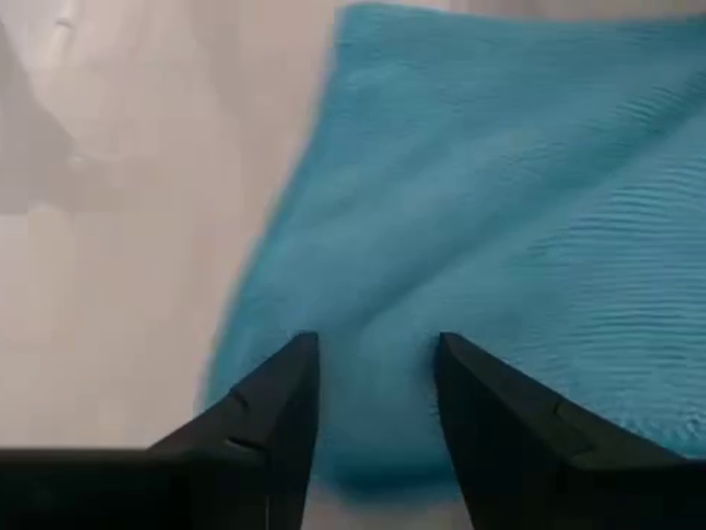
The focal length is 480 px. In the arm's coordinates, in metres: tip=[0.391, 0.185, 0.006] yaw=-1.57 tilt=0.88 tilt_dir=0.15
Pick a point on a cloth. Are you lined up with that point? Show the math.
Cloth: at (377, 370)
Spot straight below the gripper: (386, 359)
Error right in the picture ≈ -0.002 m
Error up in the picture ≈ -0.003 m
Picture right, in the arm's axes = (cos(yaw), sin(yaw)) = (cos(-1.57), sin(-1.57)) = (0.001, -1.000)
Picture up, in the arm's axes = (-sin(yaw), cos(yaw)) = (1.000, 0.001)
Move = error right · picture right + error up · picture up = -0.002 · (0.001, -1.000) + (-0.003) · (1.000, 0.001) = (-0.003, 0.002) m
New position = tip + move = (0.391, 0.185) + (-0.003, 0.002) = (0.388, 0.187) m
Distance to move = √((-0.003)² + 0.002²) = 0.004 m
Lined up (within 0.02 m)? 0.004 < 0.02, so yes
